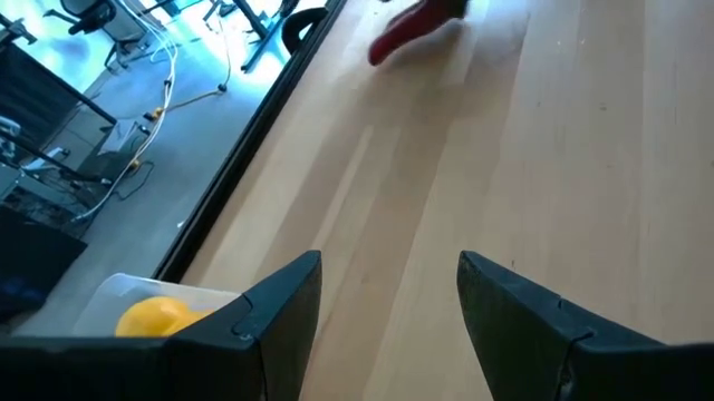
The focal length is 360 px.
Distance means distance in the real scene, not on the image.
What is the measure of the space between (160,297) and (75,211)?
2998 mm

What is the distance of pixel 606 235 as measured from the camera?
8.67 inches

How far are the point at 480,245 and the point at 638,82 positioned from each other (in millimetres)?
173

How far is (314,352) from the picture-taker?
0.26 meters

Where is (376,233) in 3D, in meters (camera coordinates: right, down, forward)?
(0.013, 0.024, 0.298)

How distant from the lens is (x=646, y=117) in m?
0.25

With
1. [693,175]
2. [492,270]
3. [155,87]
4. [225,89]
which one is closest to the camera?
[492,270]

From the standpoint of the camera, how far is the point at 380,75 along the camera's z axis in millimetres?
420

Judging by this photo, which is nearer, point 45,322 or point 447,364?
point 447,364

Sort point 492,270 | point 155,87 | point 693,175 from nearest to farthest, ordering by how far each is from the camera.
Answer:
point 492,270 → point 693,175 → point 155,87

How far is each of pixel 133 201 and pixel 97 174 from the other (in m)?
0.59

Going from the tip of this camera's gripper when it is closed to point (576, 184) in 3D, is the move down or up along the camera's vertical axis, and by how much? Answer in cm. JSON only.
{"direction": "up", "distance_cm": 3.3}

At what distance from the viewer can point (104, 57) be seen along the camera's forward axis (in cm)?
392.7

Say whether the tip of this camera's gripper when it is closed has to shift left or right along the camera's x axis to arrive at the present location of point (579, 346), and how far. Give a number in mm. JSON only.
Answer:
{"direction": "right", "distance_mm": 24}

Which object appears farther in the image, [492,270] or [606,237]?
[606,237]

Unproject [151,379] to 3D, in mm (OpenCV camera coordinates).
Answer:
(-22, 18, 37)

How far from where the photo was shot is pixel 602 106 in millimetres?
270

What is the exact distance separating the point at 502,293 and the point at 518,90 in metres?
0.29

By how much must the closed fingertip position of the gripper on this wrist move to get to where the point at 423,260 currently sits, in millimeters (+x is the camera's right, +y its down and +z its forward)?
(36, 22, 157)

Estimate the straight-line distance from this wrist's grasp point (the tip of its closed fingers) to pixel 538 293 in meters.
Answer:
0.04

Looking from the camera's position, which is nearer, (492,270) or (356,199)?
(492,270)

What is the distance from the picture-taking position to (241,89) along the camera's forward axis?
2.61 meters

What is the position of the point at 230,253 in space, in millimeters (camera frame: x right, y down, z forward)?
(-131, 50, 364)

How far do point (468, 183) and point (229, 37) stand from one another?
11.976ft

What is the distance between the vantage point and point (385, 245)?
0.945 feet

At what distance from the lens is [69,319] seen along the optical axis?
2.00 meters

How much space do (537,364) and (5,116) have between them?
151.65 inches
